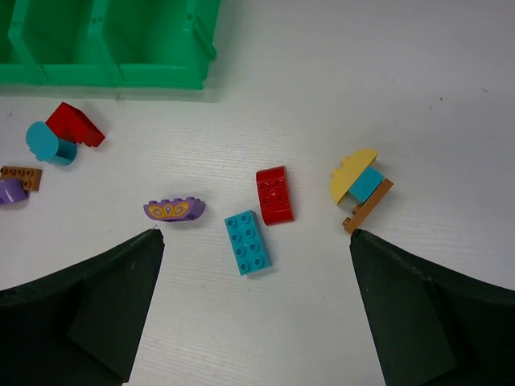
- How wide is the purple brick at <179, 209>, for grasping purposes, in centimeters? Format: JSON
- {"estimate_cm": 2.5}
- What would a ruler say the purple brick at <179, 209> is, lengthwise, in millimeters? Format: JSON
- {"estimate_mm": 67}
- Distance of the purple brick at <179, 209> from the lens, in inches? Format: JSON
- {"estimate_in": 13.6}
